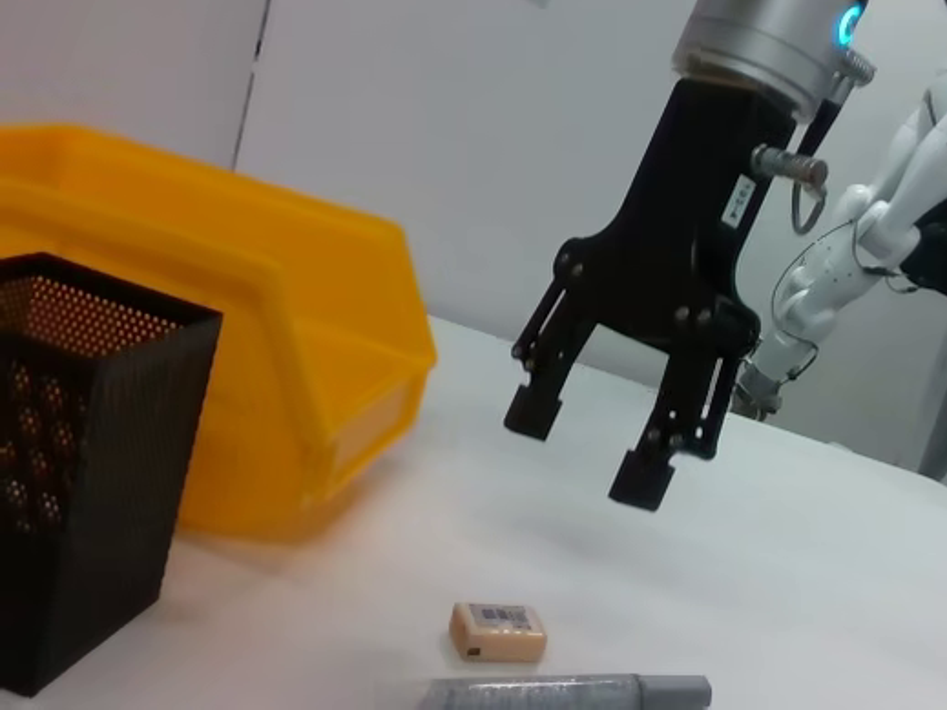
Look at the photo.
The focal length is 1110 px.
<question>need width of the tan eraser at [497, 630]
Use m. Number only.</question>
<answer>0.021</answer>
